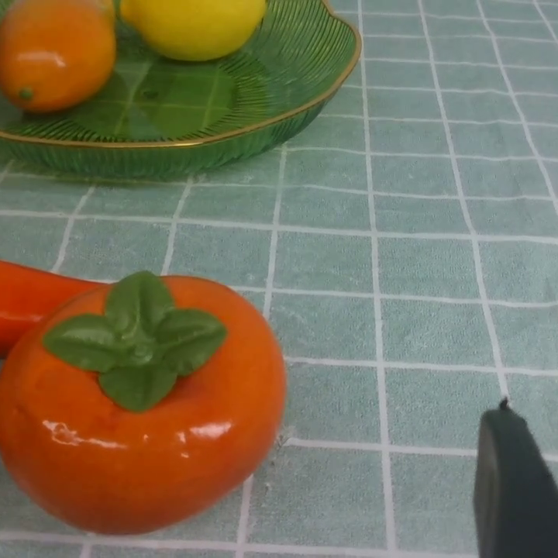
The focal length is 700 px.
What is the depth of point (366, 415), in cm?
26.7
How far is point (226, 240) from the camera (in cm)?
33.6
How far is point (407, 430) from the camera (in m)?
0.26
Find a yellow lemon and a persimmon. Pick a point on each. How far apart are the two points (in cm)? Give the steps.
Yellow lemon: pixel (194, 29), depth ≈ 43.5 cm
Persimmon: pixel (139, 392), depth ≈ 19.6 cm
Difference across the image ≈ 19.1 cm
Depth difference = 43.5 - 19.6 = 23.9 cm
Total distance = √(difference across the image² + depth difference²) = √(19.1² + 23.9²) = 30.6 cm
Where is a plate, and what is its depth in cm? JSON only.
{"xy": [180, 117], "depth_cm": 41.5}
